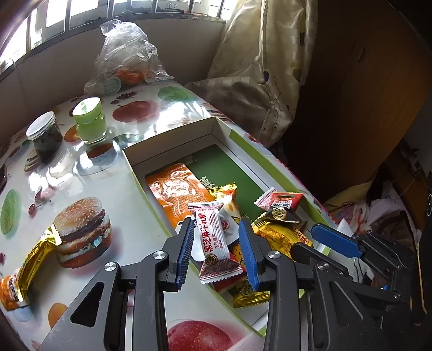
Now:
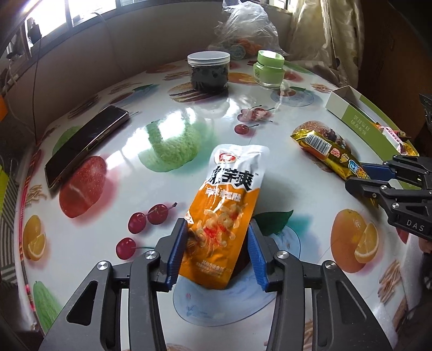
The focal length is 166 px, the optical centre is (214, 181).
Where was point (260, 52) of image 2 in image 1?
[77, 105]
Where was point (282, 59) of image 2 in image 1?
[89, 111]
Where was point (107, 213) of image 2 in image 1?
out of view
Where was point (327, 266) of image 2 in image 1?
on the gripper
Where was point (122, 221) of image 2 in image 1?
out of view
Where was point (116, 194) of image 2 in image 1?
out of view
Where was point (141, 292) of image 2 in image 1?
on the gripper
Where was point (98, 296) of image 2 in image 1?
on the gripper
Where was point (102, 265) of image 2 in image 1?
on the gripper
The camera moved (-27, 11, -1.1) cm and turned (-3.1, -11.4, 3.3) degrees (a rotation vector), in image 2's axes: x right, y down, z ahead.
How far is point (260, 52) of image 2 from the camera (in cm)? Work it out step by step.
Same point in image 1: (77, 105)
Lens distortion: too large to triangulate
Depth by eye ≈ 22.3 cm
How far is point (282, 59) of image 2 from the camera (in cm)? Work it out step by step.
Same point in image 1: (89, 111)
Lens distortion: too large to triangulate
Depth by eye ≈ 21.5 cm
